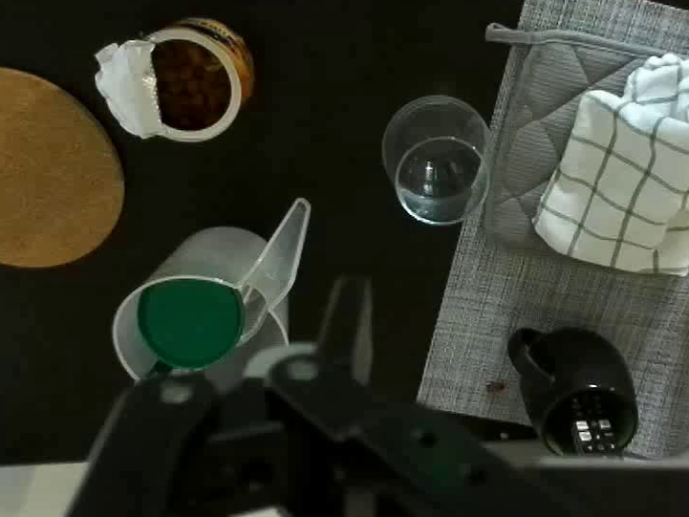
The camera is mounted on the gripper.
[request] Q: distance between the spot at (257, 399) and the spot at (372, 197)? (Unit: centimeters) Round it.
[reply] 53 cm
[request] The spot at (372, 197) nearer to the lens than the spot at (527, 512)? (yes/no)
[reply] No
[request] I want to know how far the spot at (459, 70) is from the spot at (399, 14). (Unit: centimeters) Round it.
[reply] 7 cm
[request] Estimate depth: the spot at (444, 203). (Unit: centimeters) Round it.
[reply] 59 cm
[request] Which sits closer to the camera, the spot at (257, 399) or the spot at (158, 78), in this frame?
[reply] The spot at (257, 399)
[request] The spot at (459, 70) — depth? (Unit: centimeters) Round it.
[reply] 58 cm
[request] distance from camera to the spot at (399, 14)? (Unit: centimeters) Round it.
[reply] 56 cm
